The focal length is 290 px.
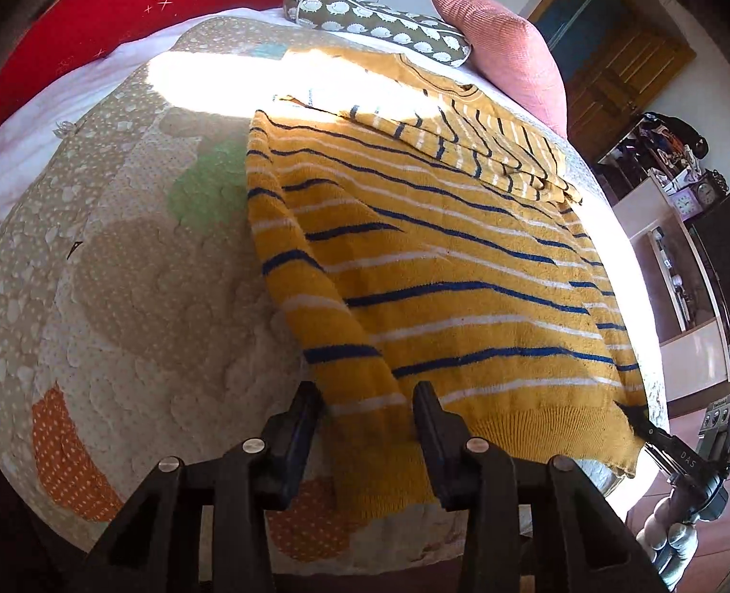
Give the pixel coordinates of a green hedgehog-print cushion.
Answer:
[382,25]

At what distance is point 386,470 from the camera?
10.7 cm

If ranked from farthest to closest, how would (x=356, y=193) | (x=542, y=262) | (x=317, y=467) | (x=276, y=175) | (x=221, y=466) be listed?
(x=542, y=262), (x=356, y=193), (x=276, y=175), (x=317, y=467), (x=221, y=466)

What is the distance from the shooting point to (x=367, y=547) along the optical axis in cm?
11.2

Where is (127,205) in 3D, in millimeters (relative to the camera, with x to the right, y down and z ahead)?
(-151, -61, 137)

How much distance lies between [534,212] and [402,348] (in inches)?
9.33

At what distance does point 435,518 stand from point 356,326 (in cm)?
11.7

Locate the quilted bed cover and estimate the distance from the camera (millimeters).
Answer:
[128, 277], 117 millimeters

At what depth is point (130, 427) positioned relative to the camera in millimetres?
89

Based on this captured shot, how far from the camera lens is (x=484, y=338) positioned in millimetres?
149

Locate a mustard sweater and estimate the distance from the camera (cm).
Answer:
(440, 277), 15.6 cm

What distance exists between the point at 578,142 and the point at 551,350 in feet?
9.007

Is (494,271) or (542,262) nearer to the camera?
(494,271)

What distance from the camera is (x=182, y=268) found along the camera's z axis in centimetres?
13.4

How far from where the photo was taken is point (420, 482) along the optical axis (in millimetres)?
107

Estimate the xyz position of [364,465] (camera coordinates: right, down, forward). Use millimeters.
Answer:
(0, 69, 107)

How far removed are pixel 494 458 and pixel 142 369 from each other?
0.461ft

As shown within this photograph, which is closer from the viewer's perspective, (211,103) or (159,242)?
(159,242)

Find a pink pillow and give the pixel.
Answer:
(506, 53)

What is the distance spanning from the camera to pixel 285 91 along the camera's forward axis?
0.734ft

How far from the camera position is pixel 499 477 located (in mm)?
59

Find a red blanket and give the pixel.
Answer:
(57, 39)
